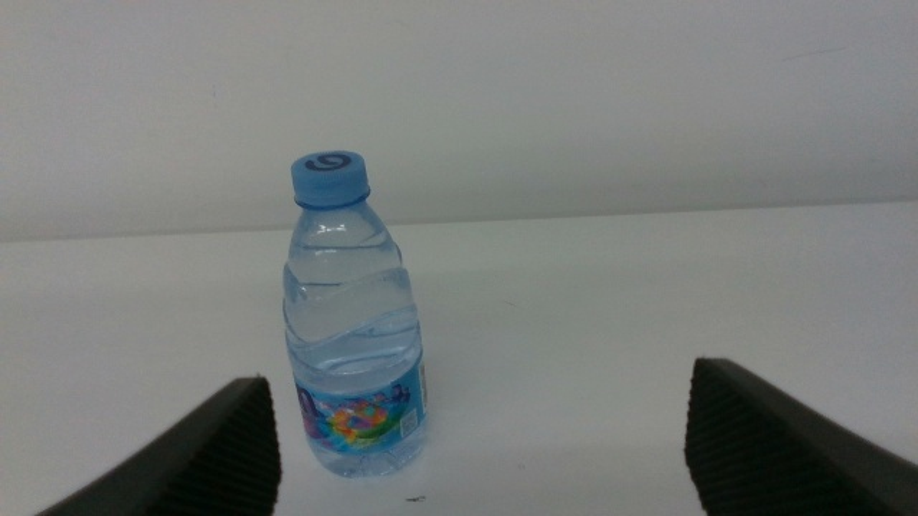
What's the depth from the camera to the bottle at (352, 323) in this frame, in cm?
29 centimeters

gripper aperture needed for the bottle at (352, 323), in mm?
59 millimeters

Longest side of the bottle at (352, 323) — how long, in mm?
160 millimeters

